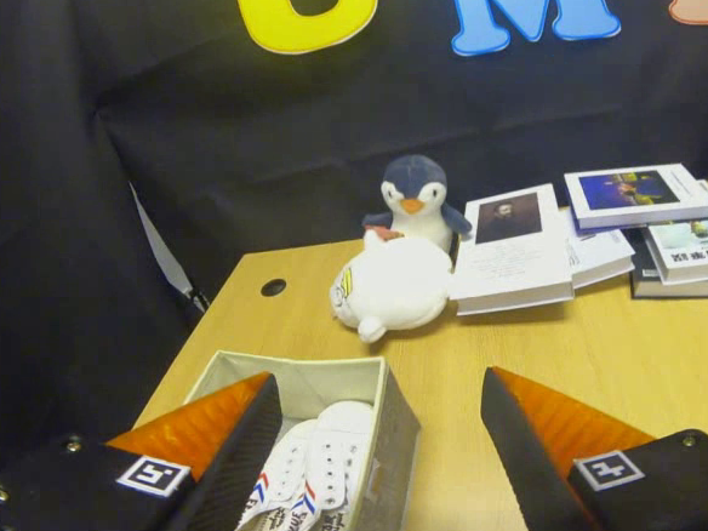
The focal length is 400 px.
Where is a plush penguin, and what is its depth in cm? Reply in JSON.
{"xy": [421, 217], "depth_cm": 62.5}
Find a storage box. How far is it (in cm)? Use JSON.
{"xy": [318, 383], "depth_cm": 36.5}
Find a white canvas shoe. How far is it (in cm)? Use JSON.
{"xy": [346, 423], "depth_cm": 34.4}
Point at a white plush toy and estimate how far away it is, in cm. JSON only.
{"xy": [394, 278], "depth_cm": 54.2}
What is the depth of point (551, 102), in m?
0.727
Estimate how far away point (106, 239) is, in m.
0.834
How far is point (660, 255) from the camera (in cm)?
46.1
